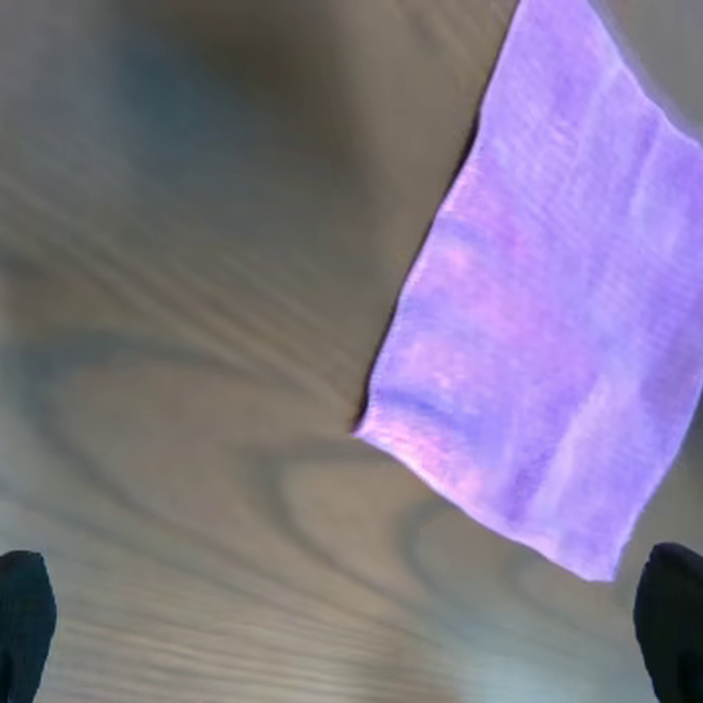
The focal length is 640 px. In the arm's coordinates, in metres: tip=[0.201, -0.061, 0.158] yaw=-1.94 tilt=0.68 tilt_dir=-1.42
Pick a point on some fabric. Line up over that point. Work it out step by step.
Fabric: pixel (537, 377)
Going straight down, the gripper lands at: (61, 388)
Offset right in the image ≈ 0.273 m
Offset up in the image ≈ -0.020 m
Image right, in the arm's axes = (cos(yaw), sin(yaw)) = (cos(-1.94), sin(-1.94)) = (-0.361, -0.933)
Image up, in the arm's axes = (-sin(yaw), cos(yaw)) = (0.933, -0.361)
Move = offset right × image right + offset up × image up = 0.273 × (-0.361, -0.933) + (-0.020) × (0.933, -0.361) = (-0.117, -0.247) m
Target = tip + move = (0.201, -0.061) + (-0.117, -0.247) = (0.084, -0.308) m
Distance to move = √((-0.117)² + (-0.247)²) = 0.273 m
Lined up to begin with (within 0.02 m)? 0.273 ≥ 0.02, so no
